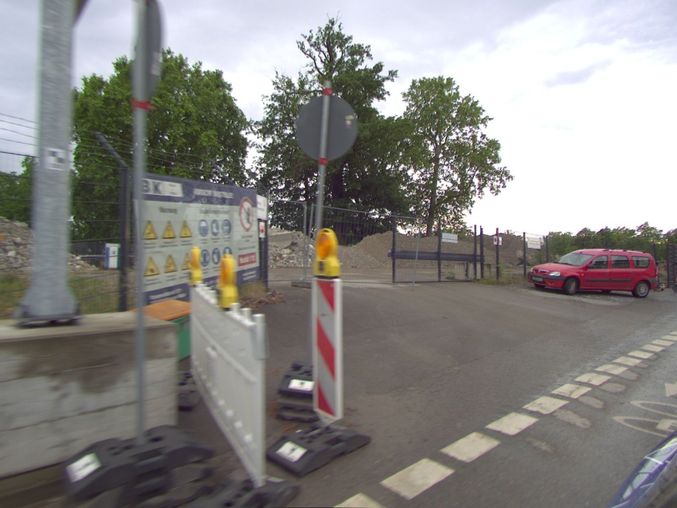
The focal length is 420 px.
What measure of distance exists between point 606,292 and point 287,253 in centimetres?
1686

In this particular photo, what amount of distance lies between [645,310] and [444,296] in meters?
5.54

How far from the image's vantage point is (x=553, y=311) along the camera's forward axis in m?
10.6

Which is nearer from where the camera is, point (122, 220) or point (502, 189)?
point (122, 220)

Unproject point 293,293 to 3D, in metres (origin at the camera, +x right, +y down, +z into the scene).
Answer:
(-0.97, 0.82, 9.11)

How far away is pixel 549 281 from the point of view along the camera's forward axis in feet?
49.6

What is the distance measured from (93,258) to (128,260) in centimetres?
50

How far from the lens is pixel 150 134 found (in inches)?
96.8

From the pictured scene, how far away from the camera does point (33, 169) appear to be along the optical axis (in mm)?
53847

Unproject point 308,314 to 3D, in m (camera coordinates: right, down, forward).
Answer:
(-0.55, 1.05, 7.56)

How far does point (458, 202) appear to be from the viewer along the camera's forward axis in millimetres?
50238

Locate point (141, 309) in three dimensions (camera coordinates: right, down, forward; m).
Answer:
(-2.18, 0.59, 4.56)

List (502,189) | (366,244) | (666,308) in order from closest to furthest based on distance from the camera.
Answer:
(666,308) → (366,244) → (502,189)

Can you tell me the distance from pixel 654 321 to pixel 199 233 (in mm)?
9867

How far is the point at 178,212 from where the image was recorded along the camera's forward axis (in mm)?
5841

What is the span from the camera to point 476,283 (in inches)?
587

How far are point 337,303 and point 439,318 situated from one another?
2.09 meters

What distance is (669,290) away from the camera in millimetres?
18127

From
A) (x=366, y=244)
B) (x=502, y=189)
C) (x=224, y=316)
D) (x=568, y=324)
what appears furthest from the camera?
(x=502, y=189)

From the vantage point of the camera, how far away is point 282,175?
44.6 meters

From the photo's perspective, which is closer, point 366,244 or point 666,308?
point 666,308

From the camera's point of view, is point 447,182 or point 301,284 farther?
point 447,182

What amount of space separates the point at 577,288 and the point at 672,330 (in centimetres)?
664
